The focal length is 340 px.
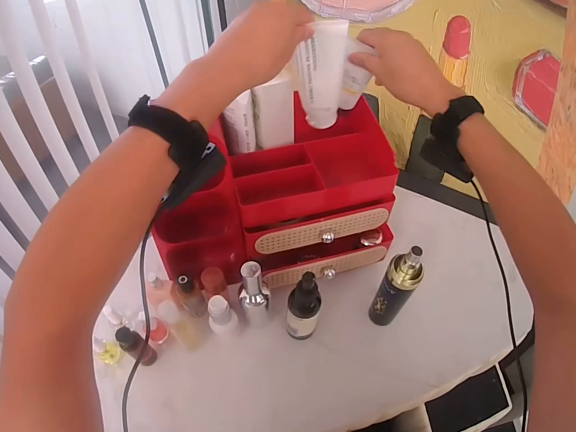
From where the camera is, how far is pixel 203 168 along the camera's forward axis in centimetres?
28.7

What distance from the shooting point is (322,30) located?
1.084ft

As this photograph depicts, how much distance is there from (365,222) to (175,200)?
290 millimetres

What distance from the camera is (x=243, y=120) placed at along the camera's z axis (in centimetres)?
43.1

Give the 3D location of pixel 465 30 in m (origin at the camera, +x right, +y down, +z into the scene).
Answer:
(0.470, -0.457, 0.689)

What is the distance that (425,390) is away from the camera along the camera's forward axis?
43.2 centimetres

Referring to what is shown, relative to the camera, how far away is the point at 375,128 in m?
0.472

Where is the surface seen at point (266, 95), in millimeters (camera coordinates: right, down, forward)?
(-26, -156, 423)

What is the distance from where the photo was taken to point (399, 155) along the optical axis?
0.889m

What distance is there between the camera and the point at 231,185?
1.411 ft

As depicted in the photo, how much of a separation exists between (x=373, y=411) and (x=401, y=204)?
38.1 centimetres

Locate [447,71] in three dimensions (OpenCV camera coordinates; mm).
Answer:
(417, -357, 745)

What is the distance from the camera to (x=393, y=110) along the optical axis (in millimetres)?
844

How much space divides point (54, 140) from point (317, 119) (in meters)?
0.566

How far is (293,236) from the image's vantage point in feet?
1.498
